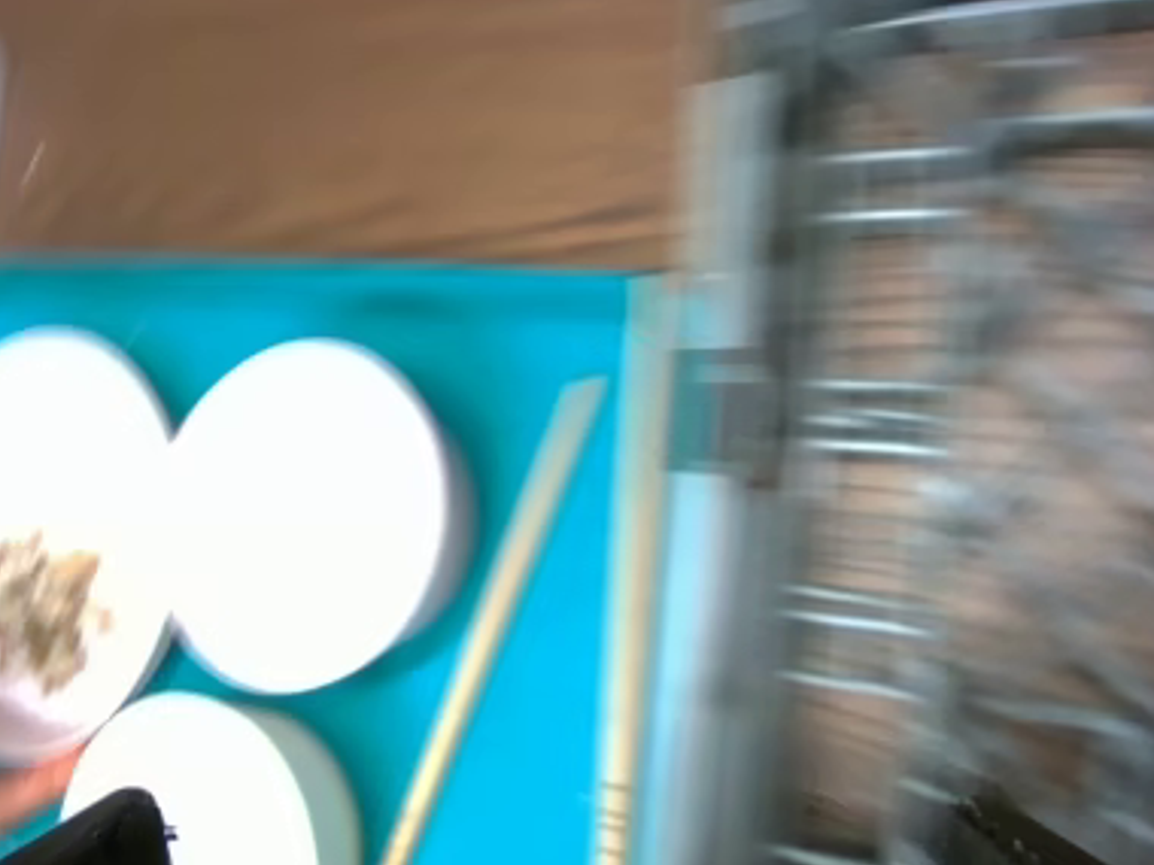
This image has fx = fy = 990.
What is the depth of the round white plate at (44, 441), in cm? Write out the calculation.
Real size ~ 19.4 cm
Opposite edges: (26, 760), (32, 332)
Size in pixels = sqrt((32 - 26)**2 + (760 - 332)**2) = 428 px
Distance from the camera = focal length * real size / size in pixels = 990 * 19.4 / 428 = 44.9 cm
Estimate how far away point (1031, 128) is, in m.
0.283
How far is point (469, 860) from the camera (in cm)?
35.2
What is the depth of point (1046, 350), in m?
0.284
